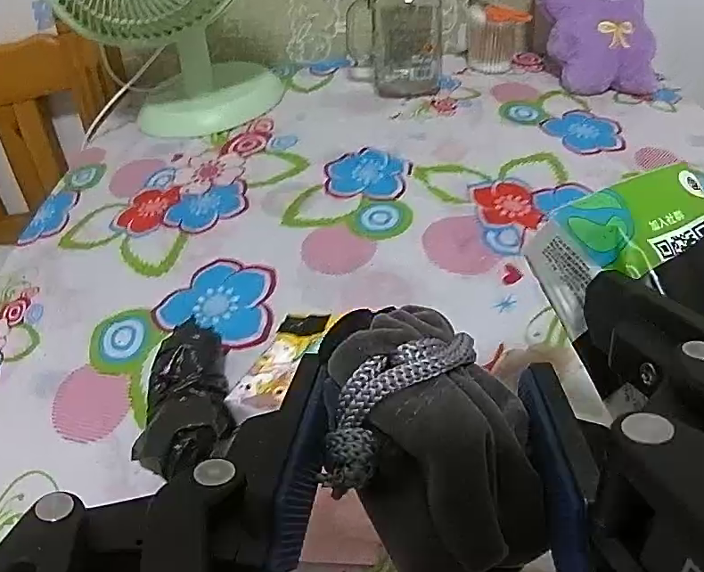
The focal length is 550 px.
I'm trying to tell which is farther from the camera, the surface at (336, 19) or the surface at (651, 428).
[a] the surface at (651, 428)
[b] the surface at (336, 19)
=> b
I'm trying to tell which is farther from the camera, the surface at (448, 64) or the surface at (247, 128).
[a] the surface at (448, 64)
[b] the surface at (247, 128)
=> a
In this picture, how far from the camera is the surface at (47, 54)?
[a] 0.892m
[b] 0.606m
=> b
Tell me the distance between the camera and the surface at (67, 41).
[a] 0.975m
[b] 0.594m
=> b
